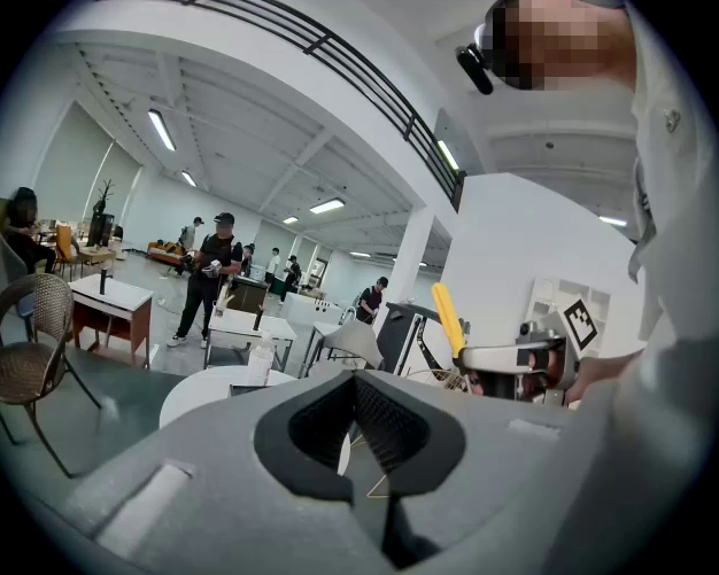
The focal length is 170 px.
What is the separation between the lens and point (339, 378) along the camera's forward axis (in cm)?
9.6

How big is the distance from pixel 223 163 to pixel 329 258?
12.359ft

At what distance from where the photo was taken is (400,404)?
2.64 inches

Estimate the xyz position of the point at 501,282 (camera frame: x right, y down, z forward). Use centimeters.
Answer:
(187.8, -5.4, 193.2)

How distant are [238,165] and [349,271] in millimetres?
4050

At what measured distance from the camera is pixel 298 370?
2.172 m

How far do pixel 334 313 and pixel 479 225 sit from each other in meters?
3.812

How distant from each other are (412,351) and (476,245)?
6.657 ft

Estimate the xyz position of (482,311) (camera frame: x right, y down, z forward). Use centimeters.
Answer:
(162.1, 32.2, 199.7)

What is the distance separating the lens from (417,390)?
0.253ft

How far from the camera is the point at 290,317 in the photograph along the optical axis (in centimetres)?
383.4

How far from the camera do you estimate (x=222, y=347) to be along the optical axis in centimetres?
129.9

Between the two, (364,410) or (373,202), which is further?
(373,202)

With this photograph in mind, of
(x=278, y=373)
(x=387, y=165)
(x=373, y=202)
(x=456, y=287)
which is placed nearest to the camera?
(x=278, y=373)

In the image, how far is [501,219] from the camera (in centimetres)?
210.5

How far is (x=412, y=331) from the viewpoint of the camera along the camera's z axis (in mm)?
1360

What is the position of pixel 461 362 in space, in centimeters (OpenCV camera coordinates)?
(11.7, 8.6, 17.5)

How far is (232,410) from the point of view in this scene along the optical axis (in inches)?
2.00

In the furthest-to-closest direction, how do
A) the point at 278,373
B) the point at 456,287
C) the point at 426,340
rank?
the point at 456,287, the point at 426,340, the point at 278,373

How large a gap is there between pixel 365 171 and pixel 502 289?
2.447m

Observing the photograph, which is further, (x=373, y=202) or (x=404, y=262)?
(x=373, y=202)

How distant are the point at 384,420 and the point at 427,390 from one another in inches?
1.07

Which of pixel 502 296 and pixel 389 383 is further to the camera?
pixel 502 296
